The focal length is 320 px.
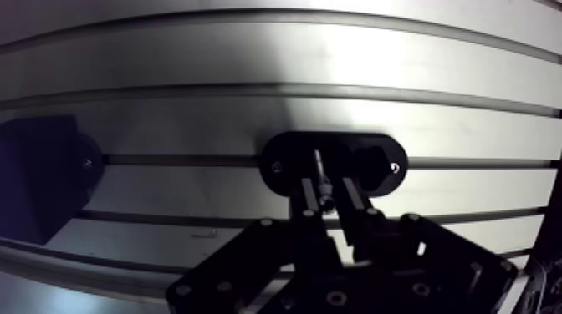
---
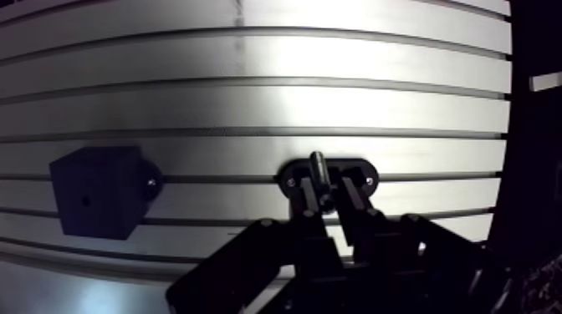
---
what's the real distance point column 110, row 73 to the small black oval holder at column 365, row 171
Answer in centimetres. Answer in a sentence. It's about 28 centimeters.
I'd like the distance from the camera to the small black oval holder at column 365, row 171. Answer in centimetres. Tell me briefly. Maybe 32 centimeters.
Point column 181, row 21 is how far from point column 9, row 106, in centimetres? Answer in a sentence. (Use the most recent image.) I get 25 centimeters.
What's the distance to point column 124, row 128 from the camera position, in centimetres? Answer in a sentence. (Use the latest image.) It's about 31 centimeters away.
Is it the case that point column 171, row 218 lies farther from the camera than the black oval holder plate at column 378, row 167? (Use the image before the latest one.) Yes.
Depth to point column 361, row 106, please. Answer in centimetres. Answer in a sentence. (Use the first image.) Point column 361, row 106 sits about 21 centimeters away.
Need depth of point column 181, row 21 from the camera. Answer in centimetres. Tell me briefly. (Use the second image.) Close to 29 centimeters.
